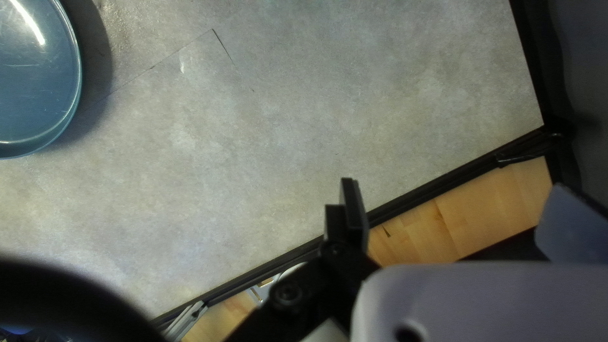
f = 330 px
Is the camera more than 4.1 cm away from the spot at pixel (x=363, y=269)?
Yes

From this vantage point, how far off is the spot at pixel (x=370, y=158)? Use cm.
43.8 cm

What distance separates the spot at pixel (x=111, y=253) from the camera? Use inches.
18.8 in

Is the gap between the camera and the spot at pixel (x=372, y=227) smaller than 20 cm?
No

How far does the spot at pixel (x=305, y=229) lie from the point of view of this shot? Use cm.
47.4 cm

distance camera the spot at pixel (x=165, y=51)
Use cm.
37.8 cm

